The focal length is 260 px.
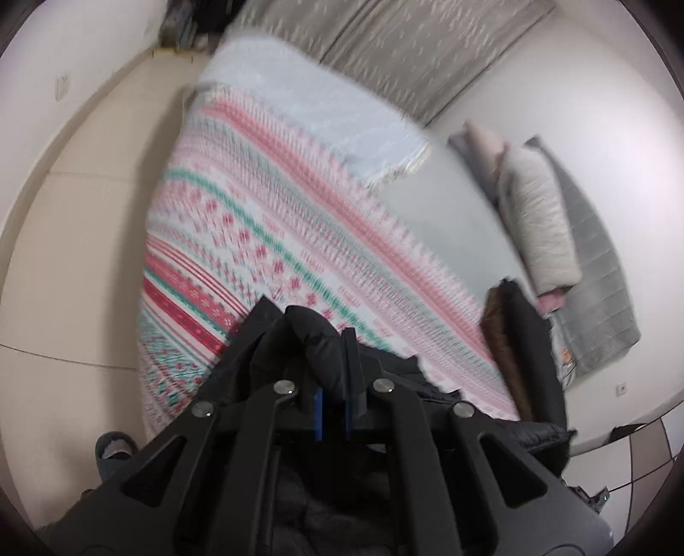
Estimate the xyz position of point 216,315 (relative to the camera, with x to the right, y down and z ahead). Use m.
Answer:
(-0.108, 0.034, 0.227)

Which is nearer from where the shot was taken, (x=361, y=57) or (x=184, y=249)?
(x=184, y=249)

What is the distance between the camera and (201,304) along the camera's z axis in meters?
0.223

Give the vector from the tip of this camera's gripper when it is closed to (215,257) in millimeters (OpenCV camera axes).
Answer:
(-119, -57, 120)

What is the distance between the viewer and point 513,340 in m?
0.539

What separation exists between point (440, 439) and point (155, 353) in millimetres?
229

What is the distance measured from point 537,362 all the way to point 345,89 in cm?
113.1

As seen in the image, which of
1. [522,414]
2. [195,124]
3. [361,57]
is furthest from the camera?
[361,57]

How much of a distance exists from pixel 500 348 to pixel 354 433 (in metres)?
0.637

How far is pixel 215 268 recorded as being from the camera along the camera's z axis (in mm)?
245

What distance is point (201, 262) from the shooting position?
0.239 m

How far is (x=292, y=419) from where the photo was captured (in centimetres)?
6.9

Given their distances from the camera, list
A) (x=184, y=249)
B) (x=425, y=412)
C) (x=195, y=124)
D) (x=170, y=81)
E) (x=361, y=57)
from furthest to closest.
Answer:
(x=361, y=57) > (x=170, y=81) > (x=195, y=124) > (x=184, y=249) > (x=425, y=412)

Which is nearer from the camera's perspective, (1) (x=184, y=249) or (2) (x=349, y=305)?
(1) (x=184, y=249)

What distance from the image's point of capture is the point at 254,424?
0.062 m

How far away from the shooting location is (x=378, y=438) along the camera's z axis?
0.066m

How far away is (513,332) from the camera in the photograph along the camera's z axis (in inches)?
21.33

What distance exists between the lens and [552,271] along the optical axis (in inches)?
41.52

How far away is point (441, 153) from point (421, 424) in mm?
1477

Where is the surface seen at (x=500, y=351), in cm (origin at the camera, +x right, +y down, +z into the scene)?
(41.2, 17.9, 53.6)

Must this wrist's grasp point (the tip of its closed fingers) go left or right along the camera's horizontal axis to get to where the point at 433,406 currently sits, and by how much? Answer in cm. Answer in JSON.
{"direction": "right", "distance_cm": 3.3}

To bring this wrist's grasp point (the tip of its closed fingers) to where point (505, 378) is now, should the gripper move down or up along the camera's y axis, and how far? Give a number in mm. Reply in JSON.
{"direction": "down", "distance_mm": 214}

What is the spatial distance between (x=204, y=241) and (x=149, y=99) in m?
1.257

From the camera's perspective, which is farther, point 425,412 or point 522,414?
point 522,414

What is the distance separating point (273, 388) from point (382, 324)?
0.305 m

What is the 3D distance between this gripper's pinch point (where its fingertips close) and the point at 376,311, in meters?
0.249

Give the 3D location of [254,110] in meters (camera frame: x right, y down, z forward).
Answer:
(-0.152, -0.325, 0.421)
